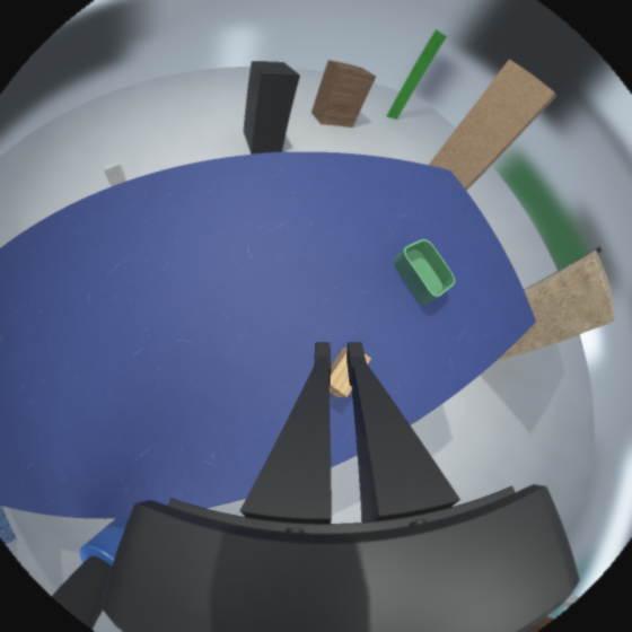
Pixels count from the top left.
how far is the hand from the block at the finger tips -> roughly 4.4 inches
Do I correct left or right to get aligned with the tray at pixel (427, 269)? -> Should be right.
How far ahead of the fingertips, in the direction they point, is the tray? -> The tray is 10.3 inches ahead.
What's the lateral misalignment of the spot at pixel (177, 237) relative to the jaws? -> Something like 8.7 inches to the left.
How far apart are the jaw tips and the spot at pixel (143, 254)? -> approx 12.1 inches
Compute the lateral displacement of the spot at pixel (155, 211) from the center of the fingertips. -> Roughly 10.9 inches to the left for the spot at pixel (155, 211).
